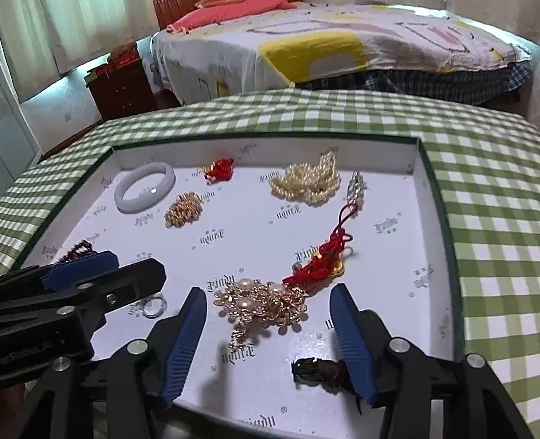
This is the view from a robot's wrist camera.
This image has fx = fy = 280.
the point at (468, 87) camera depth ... 26 inches
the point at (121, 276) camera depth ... 5 inches
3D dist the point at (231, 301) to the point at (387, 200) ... 5 inches
